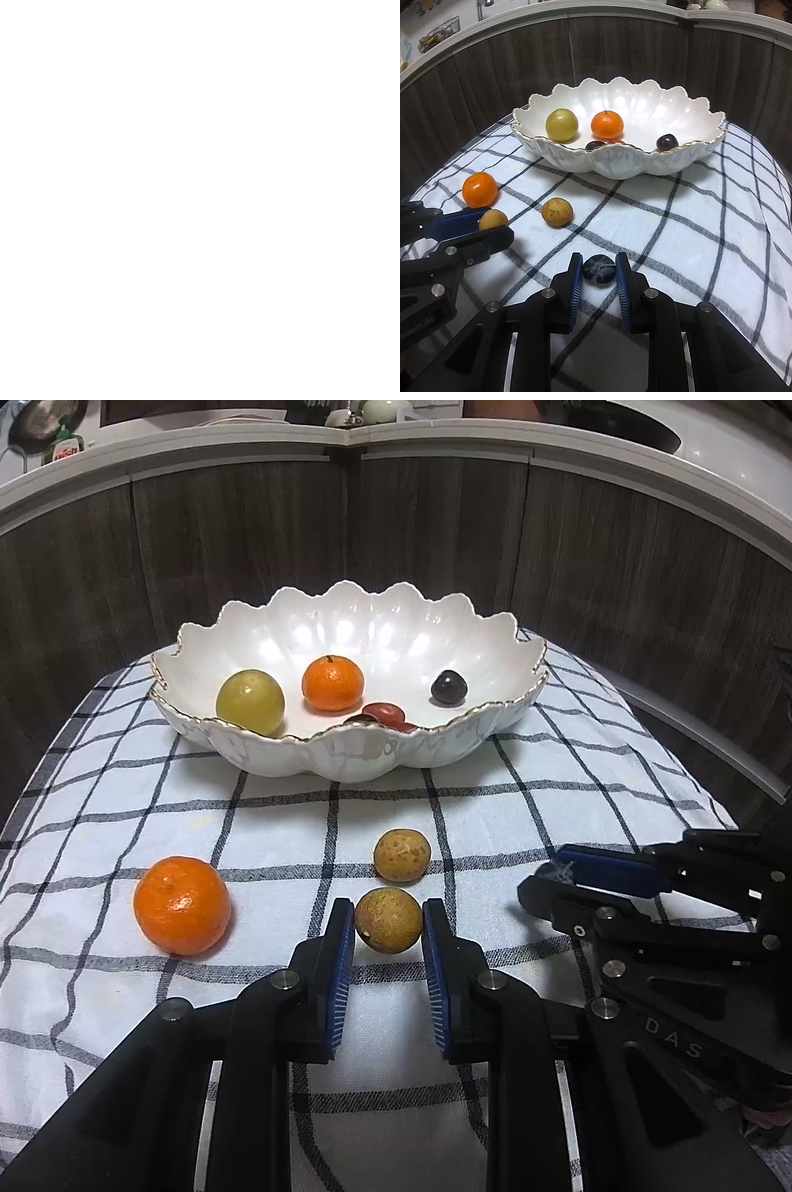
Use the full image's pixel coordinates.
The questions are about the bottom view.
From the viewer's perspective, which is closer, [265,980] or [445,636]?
[265,980]

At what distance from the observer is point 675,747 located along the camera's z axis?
49.2 centimetres

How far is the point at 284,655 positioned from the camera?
327 mm

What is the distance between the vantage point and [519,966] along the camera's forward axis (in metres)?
0.145

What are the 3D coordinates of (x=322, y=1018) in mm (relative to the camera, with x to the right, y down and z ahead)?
(-15, 46, 67)

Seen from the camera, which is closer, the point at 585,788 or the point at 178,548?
the point at 585,788

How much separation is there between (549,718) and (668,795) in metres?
0.117

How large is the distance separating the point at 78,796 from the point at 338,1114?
0.262 meters

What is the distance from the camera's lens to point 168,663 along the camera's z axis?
219 millimetres

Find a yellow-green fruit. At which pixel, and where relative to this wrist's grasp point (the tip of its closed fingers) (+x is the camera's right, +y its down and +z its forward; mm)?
(250,702), offset (-87, -101, 88)

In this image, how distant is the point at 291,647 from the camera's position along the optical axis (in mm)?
331

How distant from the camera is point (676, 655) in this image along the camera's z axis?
0.419 m

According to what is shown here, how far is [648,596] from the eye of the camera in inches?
15.70

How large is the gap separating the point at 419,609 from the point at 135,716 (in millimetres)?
288

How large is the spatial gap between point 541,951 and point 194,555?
2.192ft

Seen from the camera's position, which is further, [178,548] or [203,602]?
[203,602]

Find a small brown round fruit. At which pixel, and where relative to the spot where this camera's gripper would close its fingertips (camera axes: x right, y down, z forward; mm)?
[390,919], offset (1, -5, -23)

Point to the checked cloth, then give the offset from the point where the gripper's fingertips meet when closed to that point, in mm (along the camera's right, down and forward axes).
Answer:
(283, 827), offset (-59, -24, 71)

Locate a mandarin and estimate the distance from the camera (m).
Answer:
[182,904], 0.127 m

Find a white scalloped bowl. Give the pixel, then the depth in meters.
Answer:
(331, 761), 0.168 meters

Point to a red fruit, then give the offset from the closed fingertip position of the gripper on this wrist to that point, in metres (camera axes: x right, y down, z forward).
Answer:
[384,713], offset (-0.004, -0.096, 0.117)

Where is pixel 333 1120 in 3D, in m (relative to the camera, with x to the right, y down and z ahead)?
(-0.022, 0.116, 0.096)

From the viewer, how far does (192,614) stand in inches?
19.75
